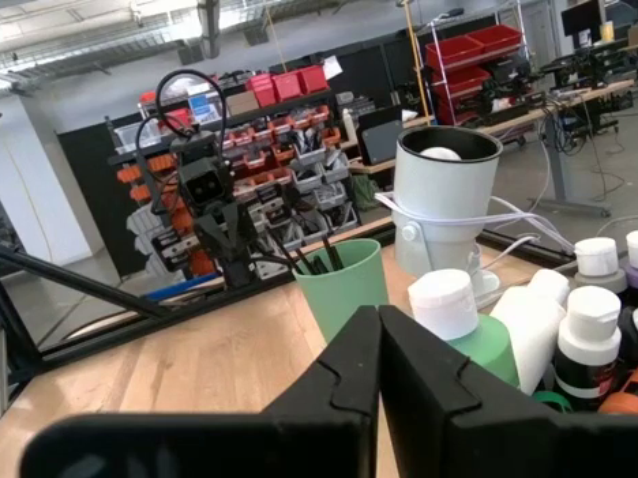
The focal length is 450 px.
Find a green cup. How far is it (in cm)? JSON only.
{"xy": [349, 288], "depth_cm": 38.9}
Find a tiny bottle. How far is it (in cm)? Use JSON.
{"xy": [589, 339], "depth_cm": 26.8}
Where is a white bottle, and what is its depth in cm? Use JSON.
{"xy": [528, 308], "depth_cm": 30.2}
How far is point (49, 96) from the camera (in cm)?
452.0
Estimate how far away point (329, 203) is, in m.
2.317
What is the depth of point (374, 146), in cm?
228.6
